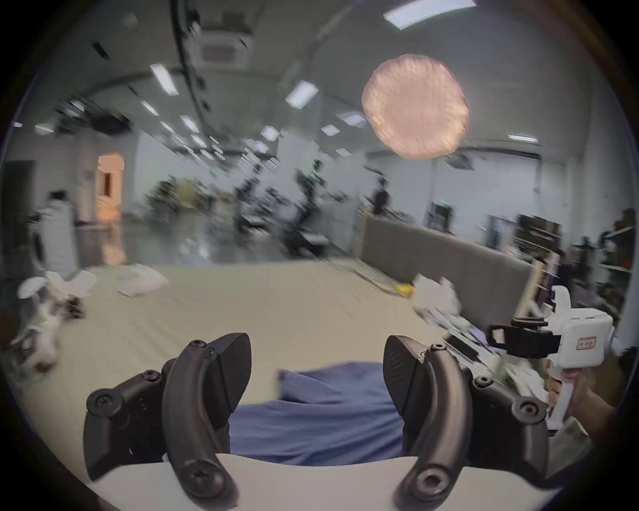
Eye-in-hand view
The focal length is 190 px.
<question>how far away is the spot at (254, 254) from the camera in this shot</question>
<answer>~2.77m</answer>
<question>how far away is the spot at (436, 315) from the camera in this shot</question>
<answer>~0.68m</answer>
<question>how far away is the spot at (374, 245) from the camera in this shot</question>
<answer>~1.27m</answer>
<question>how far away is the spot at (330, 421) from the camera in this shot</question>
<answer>~0.29m</answer>
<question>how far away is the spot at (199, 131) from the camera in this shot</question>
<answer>~5.07m</answer>
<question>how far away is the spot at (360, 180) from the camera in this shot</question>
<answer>~2.83m</answer>
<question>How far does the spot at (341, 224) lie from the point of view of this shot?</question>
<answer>~3.49m</answer>
